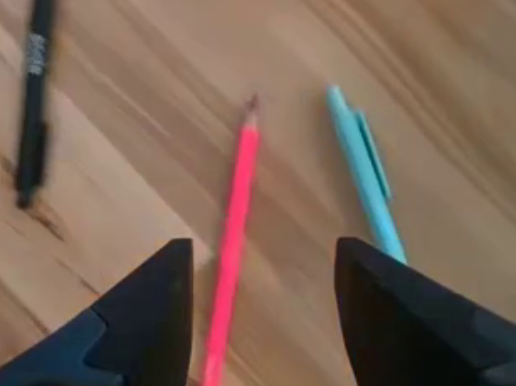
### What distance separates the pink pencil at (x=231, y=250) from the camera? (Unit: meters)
approx. 0.246 meters

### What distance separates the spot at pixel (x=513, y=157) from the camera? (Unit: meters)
approx. 0.227 meters

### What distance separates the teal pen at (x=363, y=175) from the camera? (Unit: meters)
approx. 0.231 meters

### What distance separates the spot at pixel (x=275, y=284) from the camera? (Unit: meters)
approx. 0.246 meters

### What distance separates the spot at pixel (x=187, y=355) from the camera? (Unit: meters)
approx. 0.095 meters

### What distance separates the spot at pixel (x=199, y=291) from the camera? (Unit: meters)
approx. 0.252 meters

